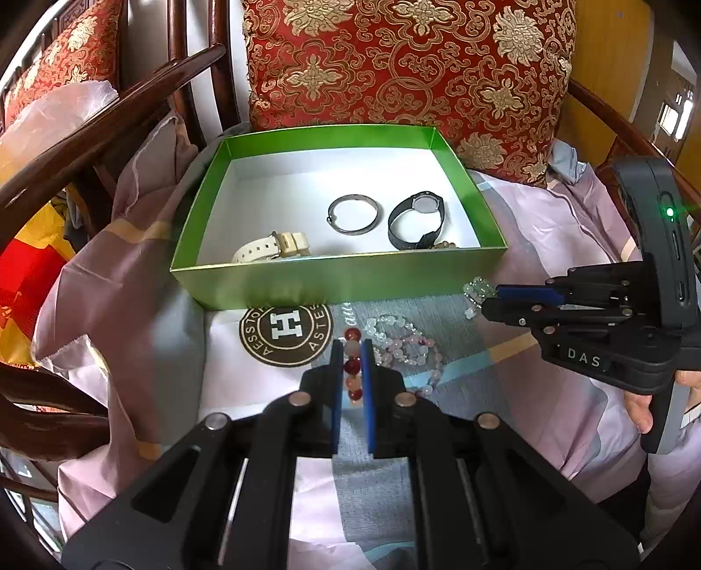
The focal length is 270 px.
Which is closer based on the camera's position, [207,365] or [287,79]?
[207,365]

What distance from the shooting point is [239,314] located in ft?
0.76

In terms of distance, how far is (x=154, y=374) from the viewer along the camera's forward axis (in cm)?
16.9

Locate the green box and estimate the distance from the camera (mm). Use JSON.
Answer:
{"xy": [333, 276], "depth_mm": 204}

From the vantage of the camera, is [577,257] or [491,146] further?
[491,146]

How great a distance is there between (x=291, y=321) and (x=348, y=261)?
8.3cm

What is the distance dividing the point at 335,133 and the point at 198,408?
32.8 centimetres

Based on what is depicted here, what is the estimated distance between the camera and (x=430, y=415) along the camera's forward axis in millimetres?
65

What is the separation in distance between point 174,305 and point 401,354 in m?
0.20

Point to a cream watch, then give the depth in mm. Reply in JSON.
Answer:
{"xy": [274, 249], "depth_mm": 201}

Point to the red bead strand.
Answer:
(353, 367)

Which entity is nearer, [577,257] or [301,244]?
[301,244]

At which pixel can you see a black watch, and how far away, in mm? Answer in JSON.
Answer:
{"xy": [416, 217], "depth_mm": 301}

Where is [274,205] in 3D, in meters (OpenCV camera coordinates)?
(-0.093, -0.089, 0.310)

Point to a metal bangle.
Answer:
[353, 214]

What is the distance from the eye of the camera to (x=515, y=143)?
0.28 m

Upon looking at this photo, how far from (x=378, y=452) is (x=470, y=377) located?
174mm

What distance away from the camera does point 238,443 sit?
0.197ft

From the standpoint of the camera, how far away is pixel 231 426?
60mm

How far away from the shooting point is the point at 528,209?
31.6 cm

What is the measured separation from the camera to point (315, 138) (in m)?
0.30

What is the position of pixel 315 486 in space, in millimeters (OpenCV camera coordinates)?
(-25, 149, 149)
